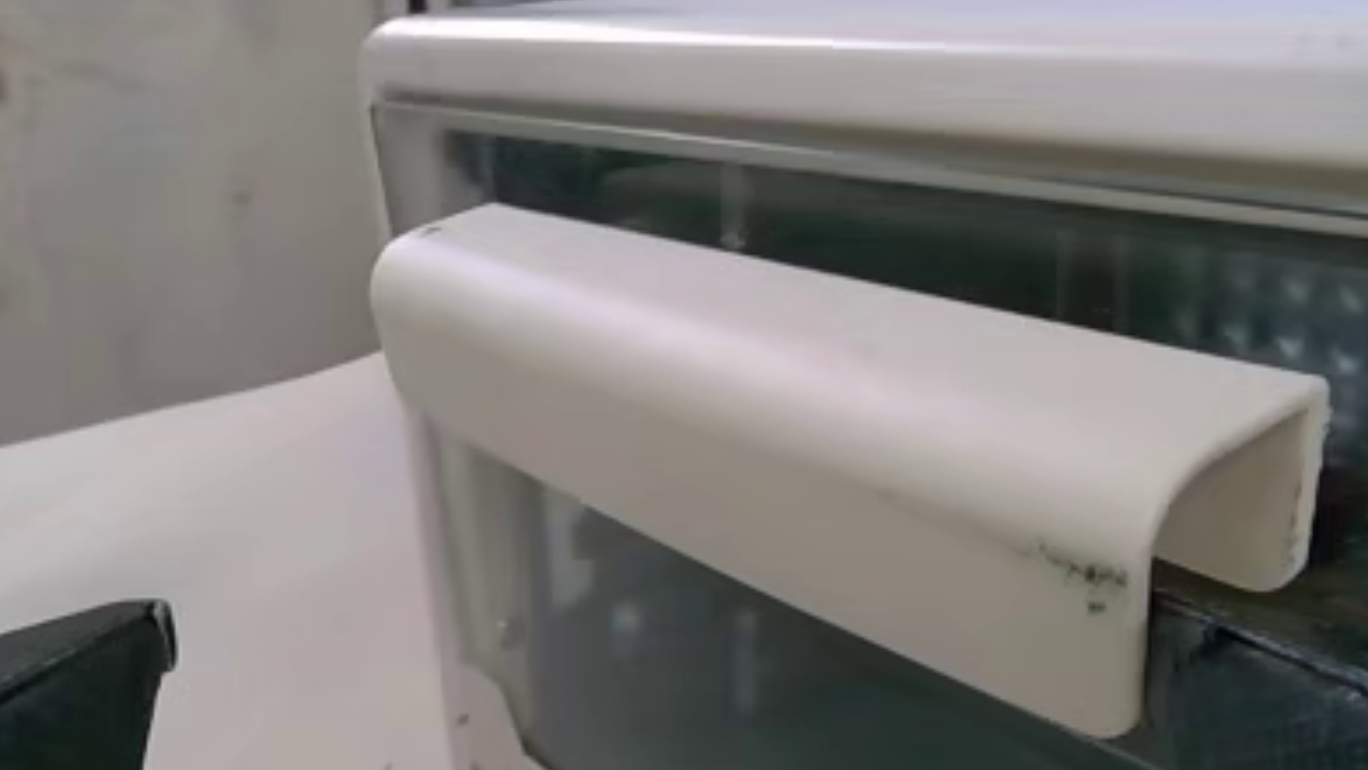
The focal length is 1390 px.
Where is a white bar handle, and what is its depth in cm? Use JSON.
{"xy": [820, 439], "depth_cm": 12.1}
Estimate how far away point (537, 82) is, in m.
0.203
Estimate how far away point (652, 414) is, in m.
0.145
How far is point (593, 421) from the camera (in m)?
0.157
